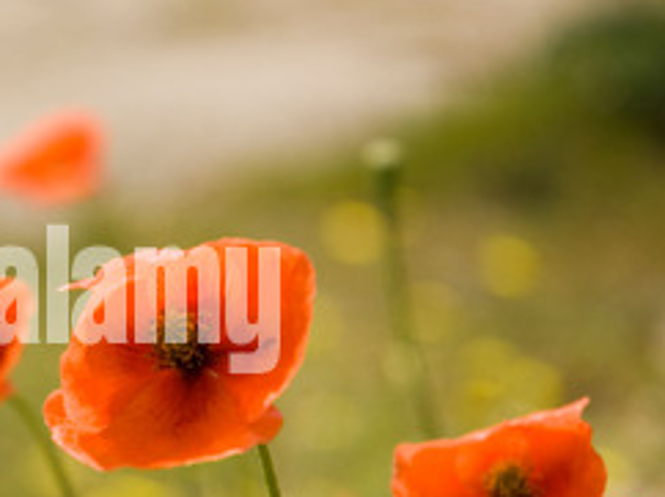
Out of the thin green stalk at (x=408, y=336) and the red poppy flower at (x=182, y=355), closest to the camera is the red poppy flower.
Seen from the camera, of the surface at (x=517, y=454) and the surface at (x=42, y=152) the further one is the surface at (x=42, y=152).
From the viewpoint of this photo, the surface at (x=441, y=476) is 33.0cm away.
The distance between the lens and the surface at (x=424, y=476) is 32.7cm.
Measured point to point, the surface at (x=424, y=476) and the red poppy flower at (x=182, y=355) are 4.8cm apart.
